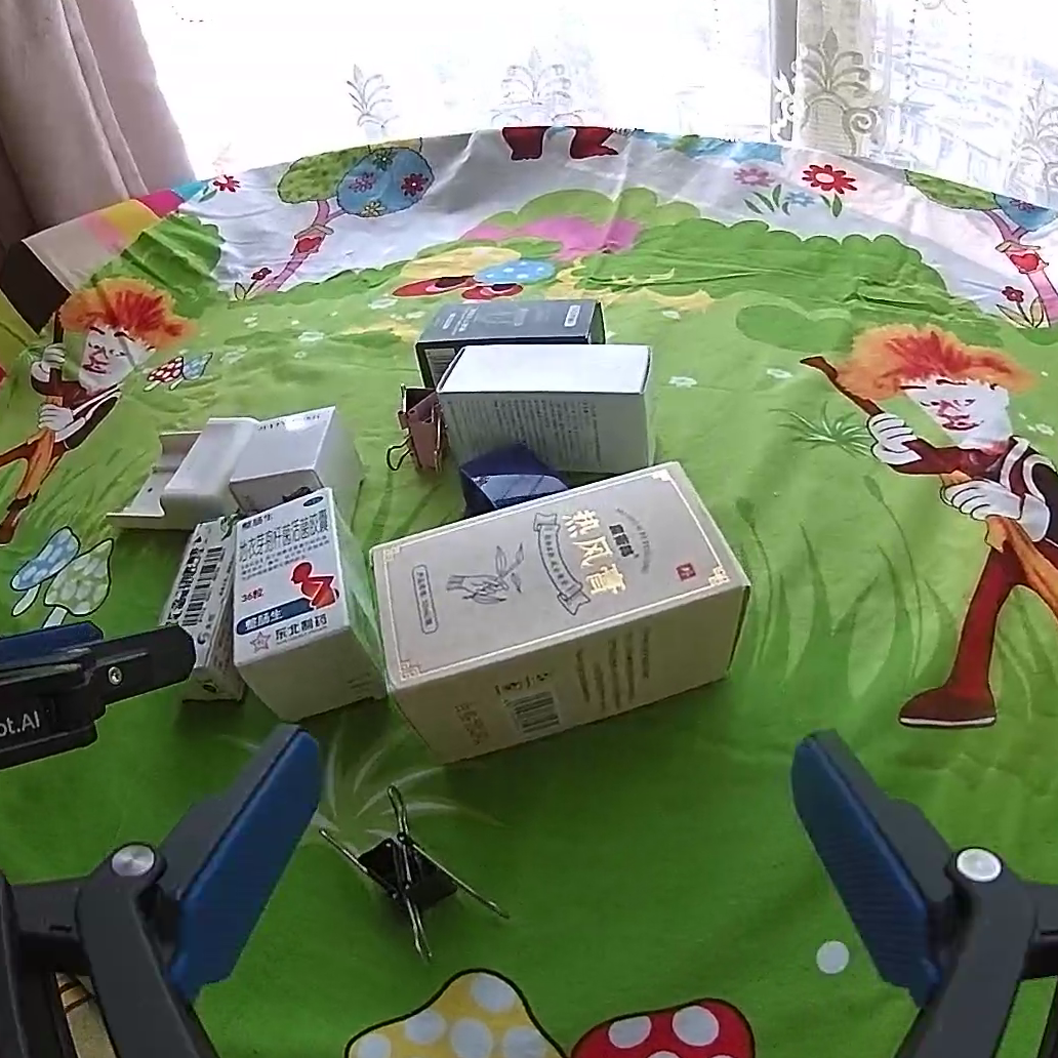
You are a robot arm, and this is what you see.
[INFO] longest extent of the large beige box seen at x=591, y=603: 9.4 cm
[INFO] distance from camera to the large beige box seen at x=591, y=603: 15.9 cm
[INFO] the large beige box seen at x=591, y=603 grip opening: 6.7 cm
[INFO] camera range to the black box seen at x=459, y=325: 28.2 cm
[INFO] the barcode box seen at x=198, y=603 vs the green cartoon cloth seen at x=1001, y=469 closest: The barcode box
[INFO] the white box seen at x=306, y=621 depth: 17.8 cm
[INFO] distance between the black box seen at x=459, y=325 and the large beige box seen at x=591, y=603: 18.1 cm
